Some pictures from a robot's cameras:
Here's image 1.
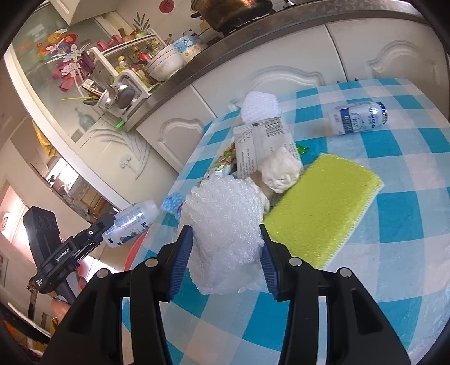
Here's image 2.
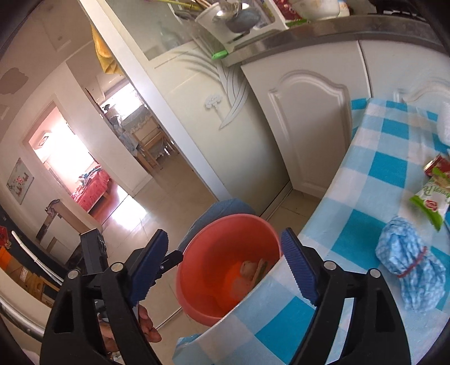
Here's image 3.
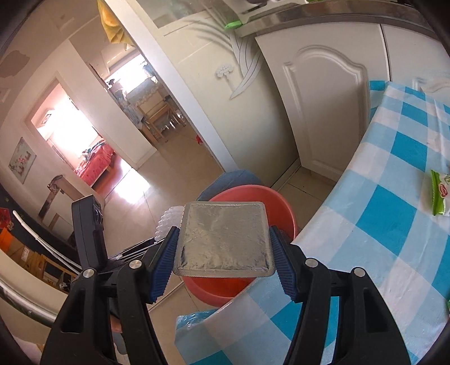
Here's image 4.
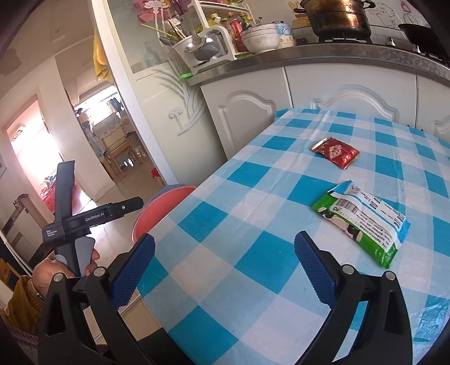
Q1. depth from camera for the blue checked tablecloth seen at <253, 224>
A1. Roughly 205 millimeters.

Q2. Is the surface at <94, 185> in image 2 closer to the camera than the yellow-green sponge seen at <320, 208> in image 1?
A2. No.

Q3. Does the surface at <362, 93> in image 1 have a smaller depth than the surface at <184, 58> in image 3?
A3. Yes.

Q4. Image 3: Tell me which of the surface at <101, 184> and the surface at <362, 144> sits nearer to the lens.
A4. The surface at <362, 144>.

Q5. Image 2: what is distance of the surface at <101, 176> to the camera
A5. Roughly 3146 millimeters.

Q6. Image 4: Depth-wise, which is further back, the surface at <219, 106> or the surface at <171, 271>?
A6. The surface at <219, 106>.

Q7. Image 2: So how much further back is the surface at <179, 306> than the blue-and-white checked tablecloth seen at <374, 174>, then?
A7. Roughly 597 millimeters.

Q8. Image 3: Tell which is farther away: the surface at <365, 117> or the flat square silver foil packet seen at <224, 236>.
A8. The surface at <365, 117>.

